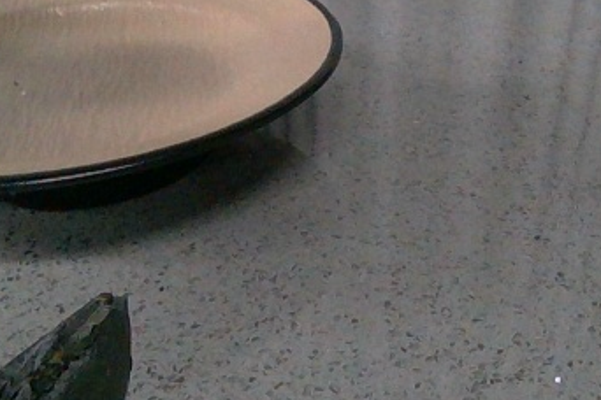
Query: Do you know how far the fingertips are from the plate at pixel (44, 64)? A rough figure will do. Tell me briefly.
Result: Something like 299 millimetres.
